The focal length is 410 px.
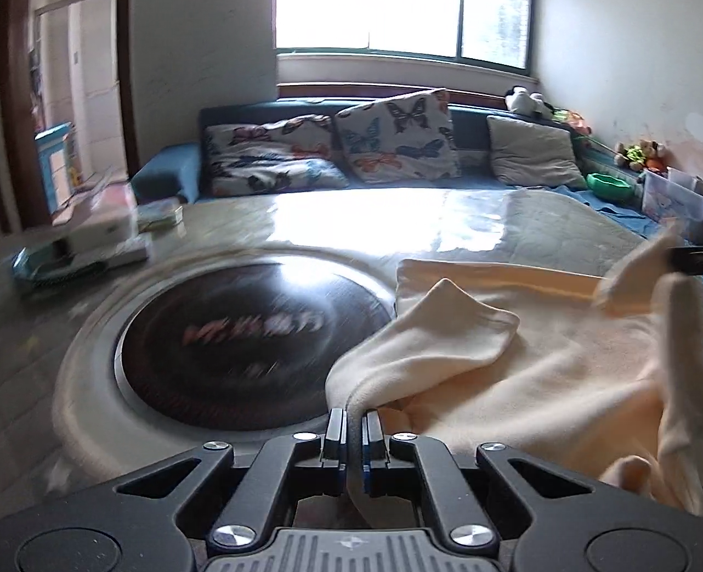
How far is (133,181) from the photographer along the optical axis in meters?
1.239

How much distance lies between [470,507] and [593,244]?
1.815ft

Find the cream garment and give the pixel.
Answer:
(543, 373)

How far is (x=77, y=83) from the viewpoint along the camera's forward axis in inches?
121.08

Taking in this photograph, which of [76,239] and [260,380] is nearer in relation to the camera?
[260,380]

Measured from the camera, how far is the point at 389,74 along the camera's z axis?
257.2 cm

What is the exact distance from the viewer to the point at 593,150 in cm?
218.7

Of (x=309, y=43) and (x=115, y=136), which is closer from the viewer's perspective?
(x=309, y=43)

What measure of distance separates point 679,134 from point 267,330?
2.501 meters

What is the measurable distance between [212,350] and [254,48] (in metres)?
2.014

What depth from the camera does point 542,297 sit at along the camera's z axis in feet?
1.034

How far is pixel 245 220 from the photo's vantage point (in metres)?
0.523

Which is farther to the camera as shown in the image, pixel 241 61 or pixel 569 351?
pixel 241 61

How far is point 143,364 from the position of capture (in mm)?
277

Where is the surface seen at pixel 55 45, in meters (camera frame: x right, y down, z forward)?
(-2.894, -2.457, 2.680)

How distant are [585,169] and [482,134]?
73.0cm

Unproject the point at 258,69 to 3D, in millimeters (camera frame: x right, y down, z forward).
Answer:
(-477, -1126, 1866)

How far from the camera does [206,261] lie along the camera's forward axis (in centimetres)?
42.3
